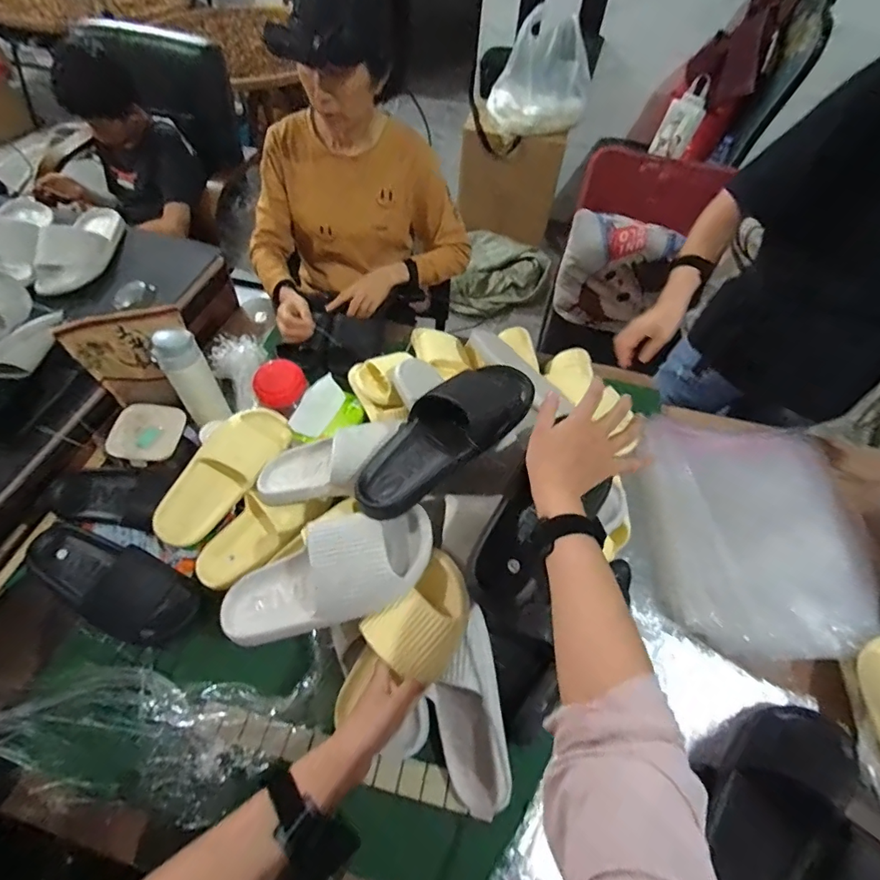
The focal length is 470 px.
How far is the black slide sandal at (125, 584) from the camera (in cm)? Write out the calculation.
Opposite edges: (34, 540), (187, 628)
Physical size ≈ 26.0 cm
Apparent size = √((187 - 34)² + (628 - 540)²) = 177 px
Distance = focal length × physical size / apparent size = 470 × 26.0 / 177 = 69.0 cm
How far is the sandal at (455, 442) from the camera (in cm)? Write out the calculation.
Opposite edges: (356, 501), (527, 376)
Physical size ≈ 27.2 cm
Apparent size = √((527 - 356)² + (501 - 376)²) = 212 px
Distance = focal length × physical size / apparent size = 470 × 27.2 / 212 = 60.3 cm
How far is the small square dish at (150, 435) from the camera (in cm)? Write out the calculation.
Opposite edges: (108, 435), (183, 435)
Physical size ≈ 13.1 cm
Apparent size = 183 - 108 = 75 px
Distance = focal length × physical size / apparent size = 470 × 13.1 / 75 = 82.1 cm
